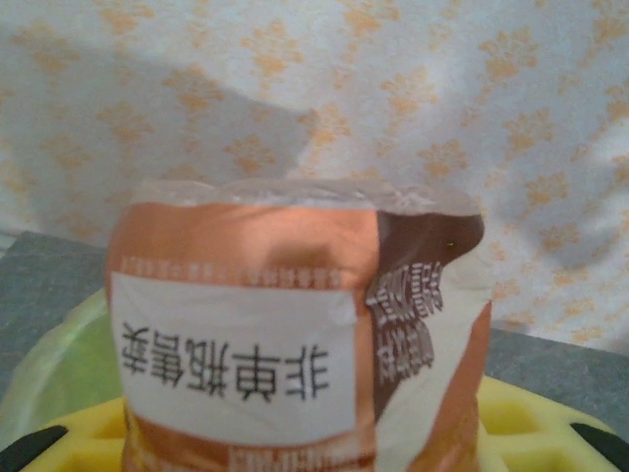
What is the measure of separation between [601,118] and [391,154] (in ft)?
0.718

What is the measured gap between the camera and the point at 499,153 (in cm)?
43.7

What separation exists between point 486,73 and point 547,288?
389 mm

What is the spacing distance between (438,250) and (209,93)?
0.388 meters

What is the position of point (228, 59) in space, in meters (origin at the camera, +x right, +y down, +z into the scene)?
(-0.079, -0.173, 0.376)

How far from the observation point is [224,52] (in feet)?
1.218

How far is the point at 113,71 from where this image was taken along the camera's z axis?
388 mm

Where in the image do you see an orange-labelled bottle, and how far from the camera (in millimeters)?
(296,344), 54 millimeters

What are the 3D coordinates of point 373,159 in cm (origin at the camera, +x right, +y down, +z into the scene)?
(7.5, -9.0, 45.0)

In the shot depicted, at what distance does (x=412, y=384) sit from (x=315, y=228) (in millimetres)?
29

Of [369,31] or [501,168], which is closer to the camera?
[369,31]

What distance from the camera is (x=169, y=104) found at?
412 millimetres

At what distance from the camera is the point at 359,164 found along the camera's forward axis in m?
0.456

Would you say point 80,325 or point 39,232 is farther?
point 39,232

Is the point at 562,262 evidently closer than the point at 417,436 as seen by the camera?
No

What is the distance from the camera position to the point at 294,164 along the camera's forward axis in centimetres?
46.0

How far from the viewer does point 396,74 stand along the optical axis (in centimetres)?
37.9

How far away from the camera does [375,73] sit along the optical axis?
1.246 ft
